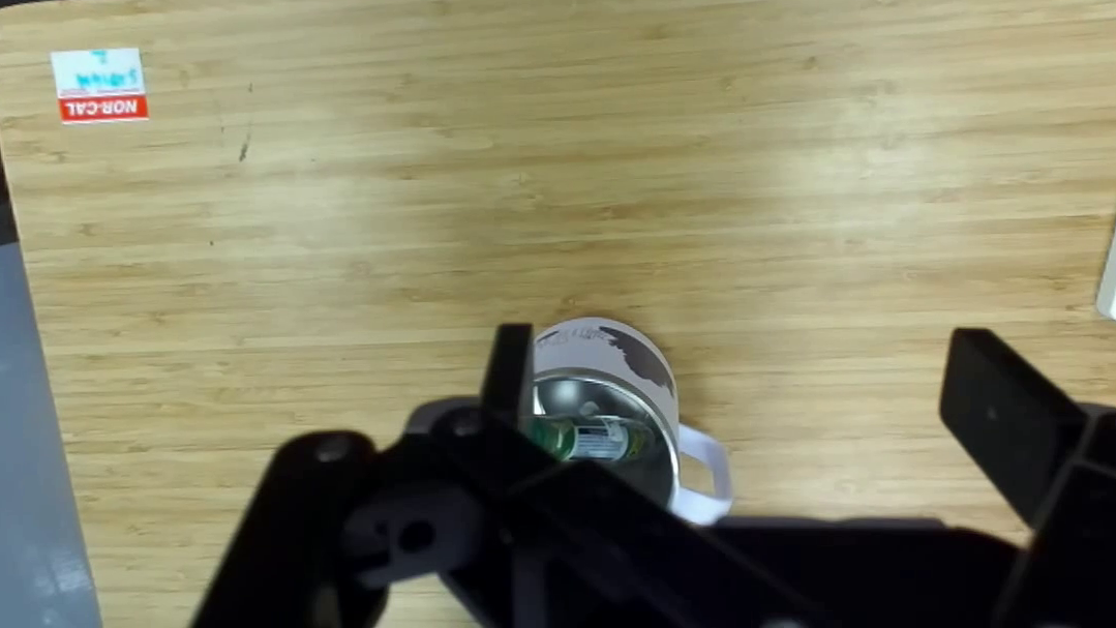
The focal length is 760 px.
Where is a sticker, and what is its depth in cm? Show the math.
Position in the image: (98, 76)
Edges: (97, 50), (102, 121)
Size in the image = sqrt((102 - 97)^2 + (121 - 50)^2) = 71 px
Real size: about 3.7 cm
Distance = focal length * real size / size in the image = 760 * 3.7 / 71 = 39.6 cm
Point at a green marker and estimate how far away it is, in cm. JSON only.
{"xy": [581, 438], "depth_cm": 32.2}
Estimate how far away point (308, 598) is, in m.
0.082
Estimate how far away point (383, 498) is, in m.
0.108
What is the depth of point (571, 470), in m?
0.098
